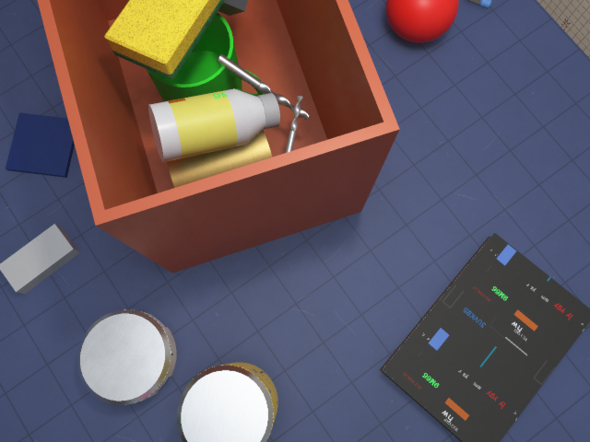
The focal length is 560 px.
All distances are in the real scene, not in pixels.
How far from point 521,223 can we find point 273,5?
35.5cm

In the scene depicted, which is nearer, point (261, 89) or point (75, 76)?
point (75, 76)

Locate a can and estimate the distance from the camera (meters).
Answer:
[126, 356], 0.508 meters

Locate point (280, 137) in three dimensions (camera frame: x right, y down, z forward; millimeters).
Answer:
(-15, -87, 589)

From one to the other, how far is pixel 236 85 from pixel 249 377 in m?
0.29

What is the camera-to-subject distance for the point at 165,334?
0.52 metres

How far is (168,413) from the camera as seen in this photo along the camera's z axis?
0.53 metres

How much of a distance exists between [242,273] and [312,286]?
0.07 metres

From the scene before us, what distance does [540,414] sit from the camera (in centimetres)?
52.9

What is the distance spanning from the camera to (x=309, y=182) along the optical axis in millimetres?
409

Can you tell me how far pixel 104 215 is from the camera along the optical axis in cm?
34.8

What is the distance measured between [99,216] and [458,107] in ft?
1.33

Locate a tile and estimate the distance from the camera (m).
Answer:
[41,145], 0.585 m

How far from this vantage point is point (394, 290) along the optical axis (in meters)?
0.56

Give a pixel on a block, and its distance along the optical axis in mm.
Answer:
[39, 259], 545 mm

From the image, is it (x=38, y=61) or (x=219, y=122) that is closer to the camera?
(x=219, y=122)

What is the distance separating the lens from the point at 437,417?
1.679ft

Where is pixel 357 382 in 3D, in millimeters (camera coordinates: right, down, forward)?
(59, 154, 536)

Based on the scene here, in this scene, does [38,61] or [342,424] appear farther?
[38,61]

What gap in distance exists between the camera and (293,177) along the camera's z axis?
384mm
